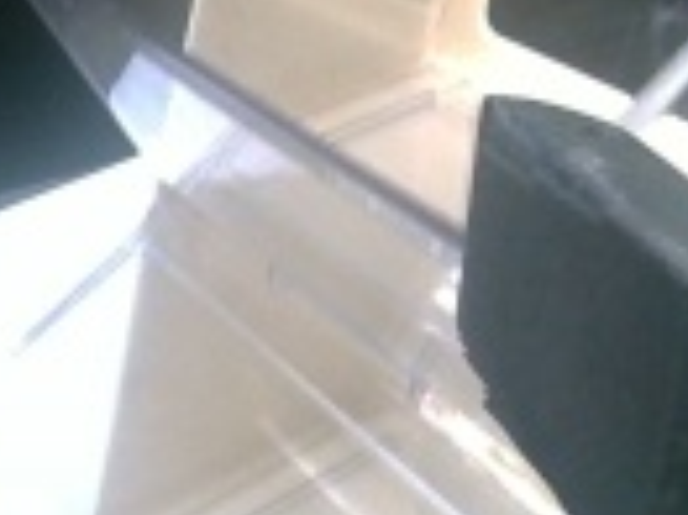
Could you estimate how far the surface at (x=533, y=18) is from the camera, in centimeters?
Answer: The surface at (x=533, y=18) is at a depth of 30.9 cm.
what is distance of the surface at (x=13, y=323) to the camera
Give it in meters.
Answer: The surface at (x=13, y=323) lies at roughly 0.428 m from the camera.
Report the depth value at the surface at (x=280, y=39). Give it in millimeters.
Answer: From the lens, the surface at (x=280, y=39) is about 276 mm away.
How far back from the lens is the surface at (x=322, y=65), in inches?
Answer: The surface at (x=322, y=65) sits 11.5 in from the camera.
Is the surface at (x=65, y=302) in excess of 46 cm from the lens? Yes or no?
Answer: no
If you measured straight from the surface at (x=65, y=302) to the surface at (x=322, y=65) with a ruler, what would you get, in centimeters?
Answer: The surface at (x=322, y=65) lies at a distance from the surface at (x=65, y=302) of about 8.8 cm.
